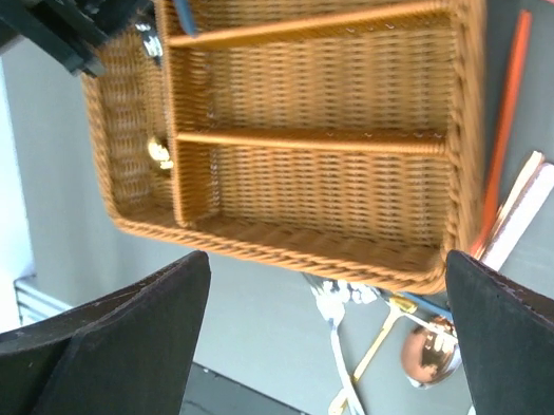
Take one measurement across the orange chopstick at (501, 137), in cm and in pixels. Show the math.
Actual size ≈ 17.0 cm
Edge pixels: (481, 248), (526, 11)
Size in the image = √((526 − 481)² + (248 − 11)²) = 241 px
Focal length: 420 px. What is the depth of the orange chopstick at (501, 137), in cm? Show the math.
Distance from the camera = focal length × actual size ÷ size in the image = 420 × 17.0 ÷ 241 = 29.6 cm
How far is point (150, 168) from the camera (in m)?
0.485
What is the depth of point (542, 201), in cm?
29.0
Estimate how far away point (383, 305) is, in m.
0.379
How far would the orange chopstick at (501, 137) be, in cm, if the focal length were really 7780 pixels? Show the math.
Distance from the camera = focal length × actual size ÷ size in the image = 7780 × 17.0 ÷ 241 = 548.8 cm
